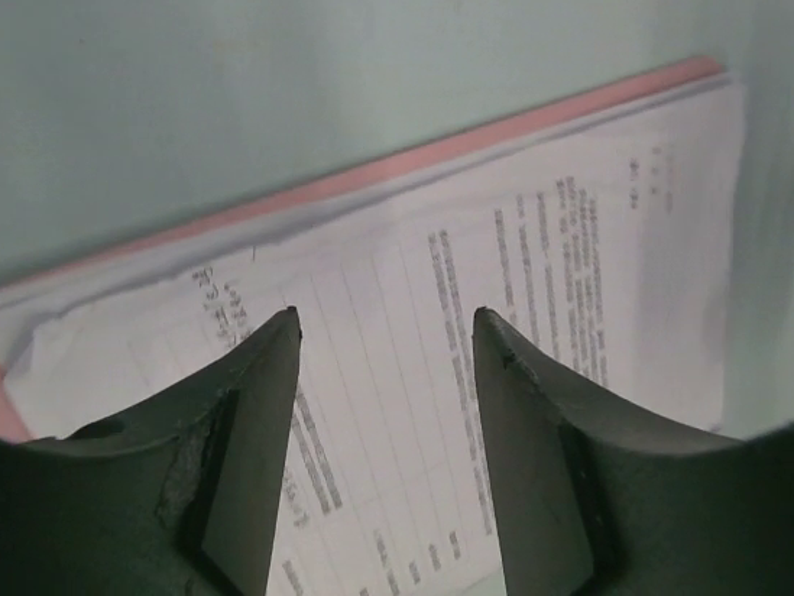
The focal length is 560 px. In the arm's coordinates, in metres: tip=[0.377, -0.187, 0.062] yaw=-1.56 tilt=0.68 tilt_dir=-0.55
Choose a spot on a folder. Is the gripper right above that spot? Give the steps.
Folder: pixel (401, 165)
Going straight down, the gripper lands at: (322, 270)
Offset right in the picture ≈ 0.026 m
Offset up in the picture ≈ 0.034 m
Picture right, in the arm's axes = (cos(yaw), sin(yaw)) = (cos(-1.56), sin(-1.56)) = (0.011, -1.000)
Picture up, in the arm's axes = (-sin(yaw), cos(yaw)) = (1.000, 0.011)
Move = offset right · picture right + offset up · picture up = 0.026 · (0.011, -1.000) + 0.034 · (1.000, 0.011) = (0.034, -0.026) m
New position = tip + move = (0.377, -0.187) + (0.034, -0.026) = (0.411, -0.213) m
Length of the move = √(0.034² + (-0.026)²) = 0.043 m
Lined up (within 0.02 m)? 0.043 ≥ 0.02, so no
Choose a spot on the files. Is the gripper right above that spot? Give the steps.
Files: pixel (560, 264)
Going straight down, the gripper lands at: (322, 270)
Offset right in the picture ≈ 0.095 m
Offset up in the picture ≈ -0.009 m
Picture right, in the arm's axes = (cos(yaw), sin(yaw)) = (cos(-1.56), sin(-1.56)) = (0.011, -1.000)
Picture up, in the arm's axes = (-sin(yaw), cos(yaw)) = (1.000, 0.011)
Move = offset right · picture right + offset up · picture up = 0.095 · (0.011, -1.000) + (-0.009) · (1.000, 0.011) = (-0.008, -0.095) m
New position = tip + move = (0.377, -0.187) + (-0.008, -0.095) = (0.369, -0.282) m
Length of the move = √((-0.008)² + (-0.095)²) = 0.095 m
Lined up (within 0.02 m)? 0.095 ≥ 0.02, so no
